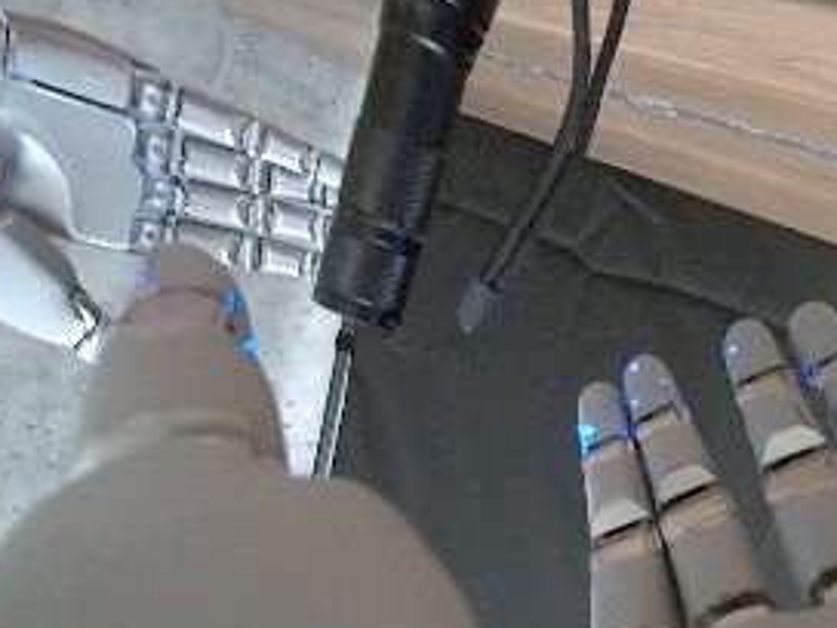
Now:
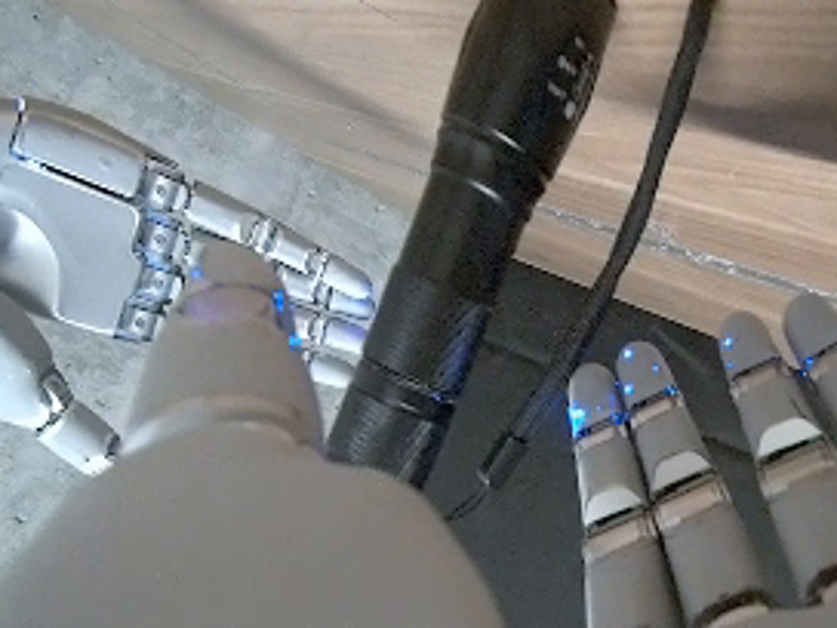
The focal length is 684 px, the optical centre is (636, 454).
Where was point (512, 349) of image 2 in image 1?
[467, 209]
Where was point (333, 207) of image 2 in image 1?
[263, 63]
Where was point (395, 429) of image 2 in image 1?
[372, 261]
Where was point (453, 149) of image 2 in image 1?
[398, 7]
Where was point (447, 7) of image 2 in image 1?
out of view
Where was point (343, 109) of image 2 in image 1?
out of view
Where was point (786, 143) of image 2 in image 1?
out of view
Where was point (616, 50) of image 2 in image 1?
out of view
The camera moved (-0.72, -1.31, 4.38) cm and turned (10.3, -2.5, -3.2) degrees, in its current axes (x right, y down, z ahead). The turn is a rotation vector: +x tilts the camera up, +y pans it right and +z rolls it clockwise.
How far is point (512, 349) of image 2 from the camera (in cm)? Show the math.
Match in image 1: (467, 209)
Lens distortion: small, but non-square pixels can throw off triangulation
Estimated depth ≈ 84.7 cm
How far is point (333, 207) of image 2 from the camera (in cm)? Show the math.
Match in image 1: (263, 63)
Lens distortion: small, but non-square pixels can throw off triangulation
Estimated depth ≈ 88.0 cm
